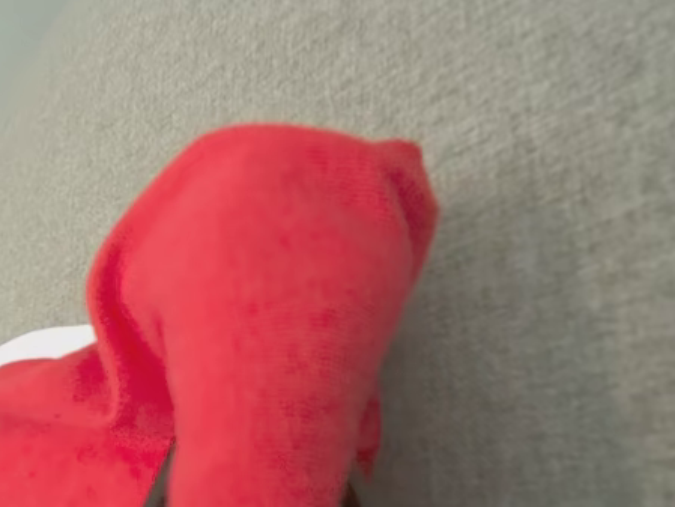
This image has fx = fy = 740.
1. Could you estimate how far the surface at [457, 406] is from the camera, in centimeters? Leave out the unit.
10.4
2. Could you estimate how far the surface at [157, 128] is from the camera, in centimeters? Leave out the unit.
19.1
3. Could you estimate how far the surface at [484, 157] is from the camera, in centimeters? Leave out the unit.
11.2
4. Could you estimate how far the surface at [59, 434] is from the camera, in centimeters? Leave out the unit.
10.6
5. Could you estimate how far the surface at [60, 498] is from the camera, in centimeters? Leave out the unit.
10.3
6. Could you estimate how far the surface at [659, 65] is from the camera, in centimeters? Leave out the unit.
9.8
